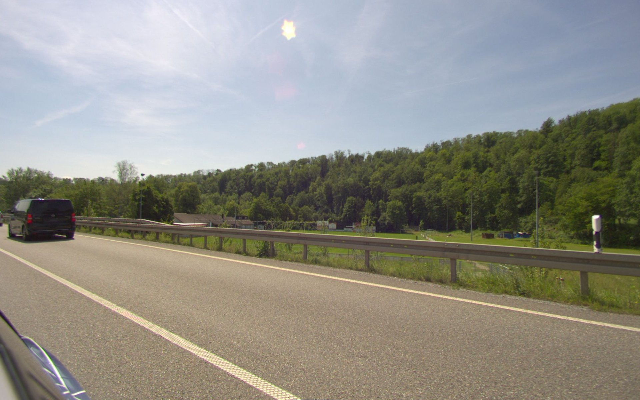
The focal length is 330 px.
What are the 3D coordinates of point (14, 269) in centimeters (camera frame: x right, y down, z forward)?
(-747, 170, 826)

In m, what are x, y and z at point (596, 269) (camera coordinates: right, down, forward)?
(4.21, 1.02, 4.98)

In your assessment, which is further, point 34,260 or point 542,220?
point 542,220

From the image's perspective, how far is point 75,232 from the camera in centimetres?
1462

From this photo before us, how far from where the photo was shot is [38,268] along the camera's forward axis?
8.40 metres

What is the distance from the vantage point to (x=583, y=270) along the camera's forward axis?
5068 mm

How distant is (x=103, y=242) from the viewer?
14.7m

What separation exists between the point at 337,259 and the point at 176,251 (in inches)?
1720

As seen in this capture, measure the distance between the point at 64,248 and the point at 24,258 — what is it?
223 cm

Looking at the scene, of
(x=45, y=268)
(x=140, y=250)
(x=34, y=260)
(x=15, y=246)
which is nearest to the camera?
(x=45, y=268)

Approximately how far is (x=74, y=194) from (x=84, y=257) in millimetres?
72640

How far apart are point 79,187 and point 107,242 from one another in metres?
69.5

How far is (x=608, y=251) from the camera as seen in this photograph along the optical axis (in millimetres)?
4793

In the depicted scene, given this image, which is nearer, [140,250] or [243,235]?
[243,235]

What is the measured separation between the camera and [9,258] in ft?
32.8

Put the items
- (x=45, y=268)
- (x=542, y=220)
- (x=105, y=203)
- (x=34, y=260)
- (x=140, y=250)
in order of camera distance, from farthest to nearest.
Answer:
(x=105, y=203), (x=542, y=220), (x=140, y=250), (x=34, y=260), (x=45, y=268)

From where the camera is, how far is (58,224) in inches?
558

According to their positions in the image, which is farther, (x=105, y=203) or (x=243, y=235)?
(x=105, y=203)

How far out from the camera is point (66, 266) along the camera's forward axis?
28.0 feet

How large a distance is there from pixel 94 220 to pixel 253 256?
36.7 m

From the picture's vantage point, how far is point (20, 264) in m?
8.97

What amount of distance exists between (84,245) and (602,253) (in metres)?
16.3

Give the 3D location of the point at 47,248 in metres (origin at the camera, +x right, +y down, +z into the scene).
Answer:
(-10.21, 1.83, 12.68)
